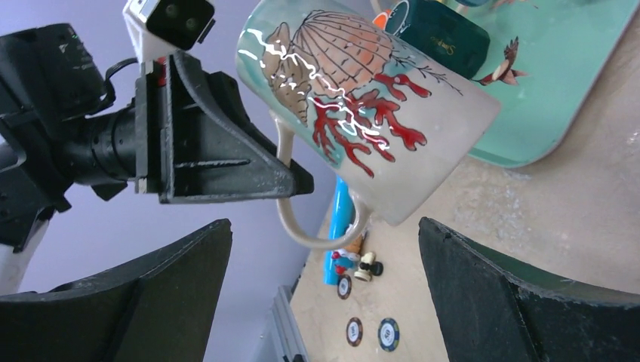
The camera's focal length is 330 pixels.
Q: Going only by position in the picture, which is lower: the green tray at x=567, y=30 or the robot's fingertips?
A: The robot's fingertips
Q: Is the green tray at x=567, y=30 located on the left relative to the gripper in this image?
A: Nope
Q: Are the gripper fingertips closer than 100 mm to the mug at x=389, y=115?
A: Yep
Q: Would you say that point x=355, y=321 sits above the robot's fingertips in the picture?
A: Nope
